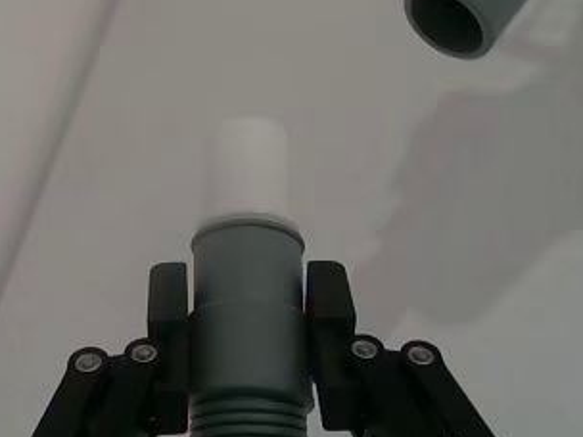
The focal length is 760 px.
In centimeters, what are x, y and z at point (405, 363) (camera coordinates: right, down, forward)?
(2.1, 2.7, 14.5)

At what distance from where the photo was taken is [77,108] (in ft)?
1.376

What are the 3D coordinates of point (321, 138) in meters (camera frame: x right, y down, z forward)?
(0.014, -0.038, 0.367)

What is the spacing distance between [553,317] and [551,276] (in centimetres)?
1.8

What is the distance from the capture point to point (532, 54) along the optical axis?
0.376 metres

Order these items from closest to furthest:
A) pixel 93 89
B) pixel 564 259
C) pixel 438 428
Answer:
pixel 438 428 < pixel 564 259 < pixel 93 89

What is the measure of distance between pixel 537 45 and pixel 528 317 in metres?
0.156

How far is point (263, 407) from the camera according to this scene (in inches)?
5.54

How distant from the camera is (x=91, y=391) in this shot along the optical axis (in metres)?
0.134

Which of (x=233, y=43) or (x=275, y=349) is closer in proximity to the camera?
(x=275, y=349)

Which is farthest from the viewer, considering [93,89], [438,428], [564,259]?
[93,89]

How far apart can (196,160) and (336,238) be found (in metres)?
0.091

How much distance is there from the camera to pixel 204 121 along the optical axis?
1.284 ft

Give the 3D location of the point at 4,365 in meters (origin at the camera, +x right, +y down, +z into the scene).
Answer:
(-0.123, 0.063, 0.314)

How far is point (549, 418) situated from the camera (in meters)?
0.261

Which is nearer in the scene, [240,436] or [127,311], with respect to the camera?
[240,436]

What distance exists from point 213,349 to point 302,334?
1.8 cm

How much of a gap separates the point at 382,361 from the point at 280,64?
28.8 cm

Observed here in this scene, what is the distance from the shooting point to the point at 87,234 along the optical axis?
35.4 cm

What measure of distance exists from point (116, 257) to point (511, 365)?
0.572ft

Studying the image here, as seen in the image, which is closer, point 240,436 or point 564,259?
point 240,436

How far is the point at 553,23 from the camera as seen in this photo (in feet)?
1.267

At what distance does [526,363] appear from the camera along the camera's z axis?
0.902 ft
